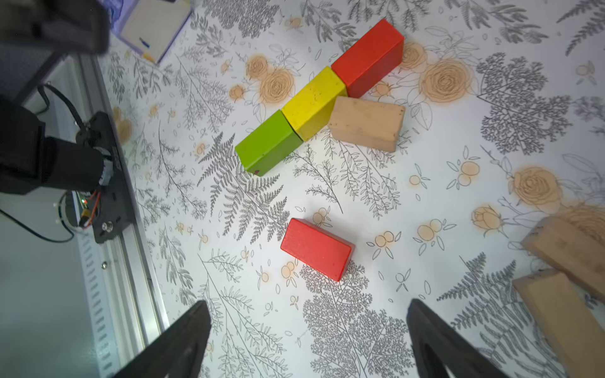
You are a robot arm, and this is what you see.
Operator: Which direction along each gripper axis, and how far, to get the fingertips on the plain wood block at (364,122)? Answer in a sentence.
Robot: Using the gripper's own axes, the move from the fingertips to the plain wood block at (364,122) is 2 in right, 2 in up and 5 in forward.
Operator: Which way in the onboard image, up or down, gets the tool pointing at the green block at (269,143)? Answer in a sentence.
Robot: The gripper, to aim squarely at the green block at (269,143), must move in the image up.
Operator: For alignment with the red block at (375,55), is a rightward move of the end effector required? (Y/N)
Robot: Y
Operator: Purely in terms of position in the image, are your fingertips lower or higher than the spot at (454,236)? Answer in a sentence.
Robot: The fingertips are lower in the image.
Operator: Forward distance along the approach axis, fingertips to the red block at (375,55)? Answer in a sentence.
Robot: The along-axis distance from the fingertips to the red block at (375,55) works out to 6 in.
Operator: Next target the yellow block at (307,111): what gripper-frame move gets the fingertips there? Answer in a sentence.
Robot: In gripper coordinates, the offset from the fingertips to the yellow block at (307,111) is 0 in right, 2 in up and 6 in forward.
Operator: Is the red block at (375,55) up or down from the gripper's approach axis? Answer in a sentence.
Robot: For pointing at the red block at (375,55), the required vertical shift in the gripper's own frame is up.
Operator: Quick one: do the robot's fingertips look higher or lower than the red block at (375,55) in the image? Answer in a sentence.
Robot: In the image, the robot's fingertips appear lower than the red block at (375,55).
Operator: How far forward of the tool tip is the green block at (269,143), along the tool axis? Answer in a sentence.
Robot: The approach-axis offset between the TCP and the green block at (269,143) is 6 in.
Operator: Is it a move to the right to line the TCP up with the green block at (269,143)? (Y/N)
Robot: N
